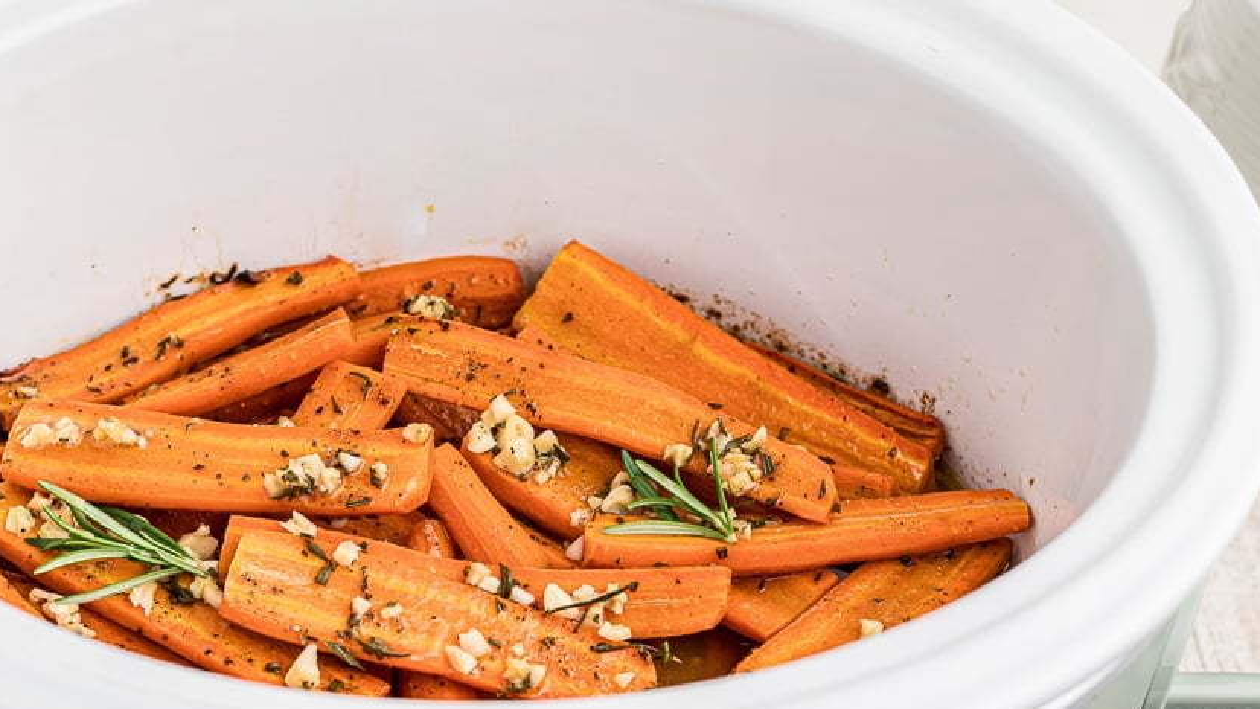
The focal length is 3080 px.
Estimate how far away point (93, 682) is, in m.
0.536
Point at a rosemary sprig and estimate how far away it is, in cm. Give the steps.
Location: (110, 546)
Opposite edges: (31, 538), (209, 571)
Apparent size = sqrt((209 - 31)^2 + (571 - 538)^2) = 181 px
Real size ≈ 3.9 cm
Depth = focal length * real size / apparent size = 3080 * 3.9 / 181 = 66.4 cm
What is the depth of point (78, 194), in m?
0.705
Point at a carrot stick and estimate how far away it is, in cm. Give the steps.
Location: (529, 584)
Opposite edges: (226, 532), (722, 610)
Apparent size = sqrt((722 - 226)^2 + (610 - 532)^2) = 502 px
Real size ≈ 10.8 cm
Depth = focal length * real size / apparent size = 3080 * 10.8 / 502 = 66.3 cm
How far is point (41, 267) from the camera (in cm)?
70.8
